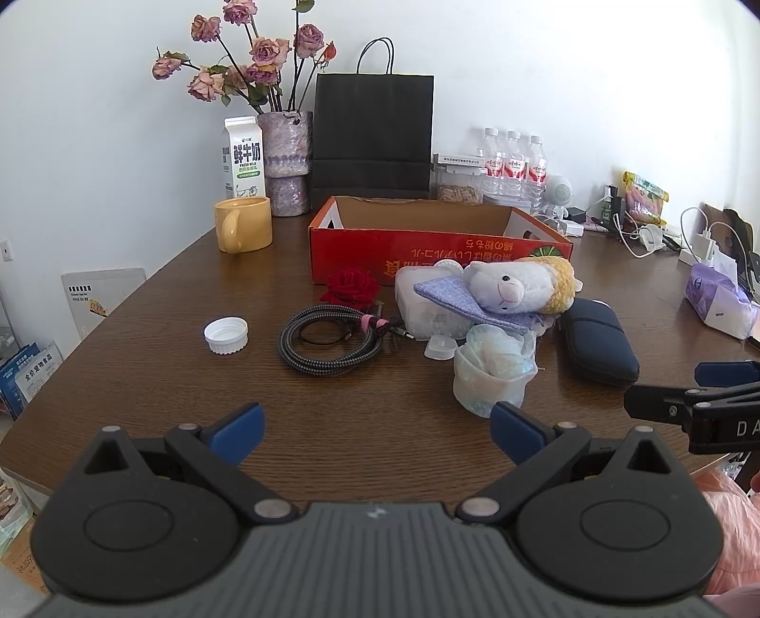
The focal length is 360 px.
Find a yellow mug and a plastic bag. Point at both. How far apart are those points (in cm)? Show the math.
Yellow mug: pixel (243, 219), depth ≈ 51.0 cm
Plastic bag: pixel (494, 365), depth ≈ 21.1 cm
Difference across the image ≈ 33.5 cm
Depth difference = 51.0 − 21.1 = 29.9 cm
Total distance = √(difference across the image² + depth difference²) = √(33.5² + 29.9²) = 44.9 cm
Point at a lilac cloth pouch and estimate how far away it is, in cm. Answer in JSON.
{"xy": [450, 293], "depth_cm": 29.4}
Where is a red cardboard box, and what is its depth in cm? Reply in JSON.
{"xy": [378, 236], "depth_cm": 39.1}
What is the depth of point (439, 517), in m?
0.056
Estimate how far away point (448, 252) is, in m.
0.400
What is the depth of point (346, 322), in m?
0.329
